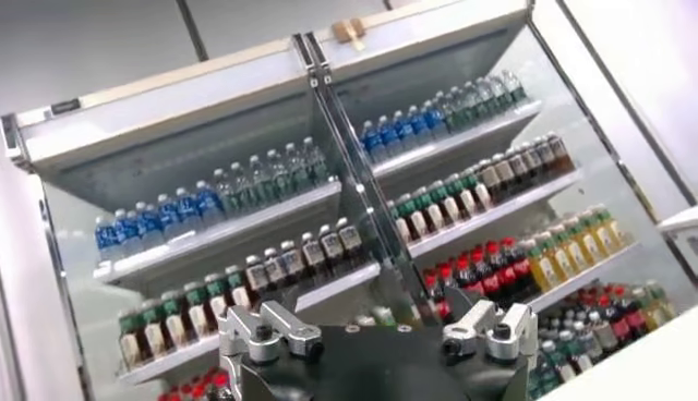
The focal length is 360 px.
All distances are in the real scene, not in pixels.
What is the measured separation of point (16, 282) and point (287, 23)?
1.916 metres

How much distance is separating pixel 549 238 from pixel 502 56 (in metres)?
0.893

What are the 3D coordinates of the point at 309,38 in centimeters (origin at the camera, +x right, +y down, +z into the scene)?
(-15.0, -62.8, 134.4)

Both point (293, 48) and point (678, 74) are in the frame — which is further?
point (678, 74)

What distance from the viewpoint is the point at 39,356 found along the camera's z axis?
158.5 centimetres

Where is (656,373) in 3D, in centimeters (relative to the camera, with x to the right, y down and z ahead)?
(40.7, 22.1, 47.3)

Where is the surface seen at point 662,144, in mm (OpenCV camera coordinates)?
(1969, -389, 2239)

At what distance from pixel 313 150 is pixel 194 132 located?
1.463 feet

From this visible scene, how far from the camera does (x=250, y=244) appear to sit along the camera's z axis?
1517mm

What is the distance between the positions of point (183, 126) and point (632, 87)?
2.699 meters

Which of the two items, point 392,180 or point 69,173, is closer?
point 69,173

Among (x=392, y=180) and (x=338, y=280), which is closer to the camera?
(x=338, y=280)

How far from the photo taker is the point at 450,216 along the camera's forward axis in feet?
4.579

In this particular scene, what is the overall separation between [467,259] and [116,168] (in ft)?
4.412

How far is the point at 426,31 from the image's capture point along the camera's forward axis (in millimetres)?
1438

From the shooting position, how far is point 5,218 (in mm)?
1701

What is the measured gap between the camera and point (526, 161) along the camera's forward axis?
1493mm

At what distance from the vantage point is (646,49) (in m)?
2.399

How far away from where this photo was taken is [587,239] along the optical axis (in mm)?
1394

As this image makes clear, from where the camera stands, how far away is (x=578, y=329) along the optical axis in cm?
128.3

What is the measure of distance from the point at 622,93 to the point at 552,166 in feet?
4.204

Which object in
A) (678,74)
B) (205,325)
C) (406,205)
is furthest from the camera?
(678,74)

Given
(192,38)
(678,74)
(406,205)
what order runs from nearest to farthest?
(406,205) < (192,38) < (678,74)
